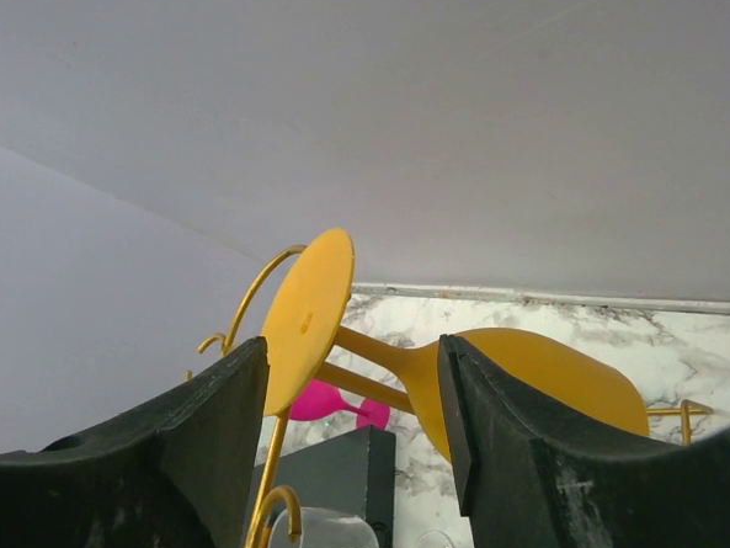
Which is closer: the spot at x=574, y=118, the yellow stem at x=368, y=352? yellow stem at x=368, y=352
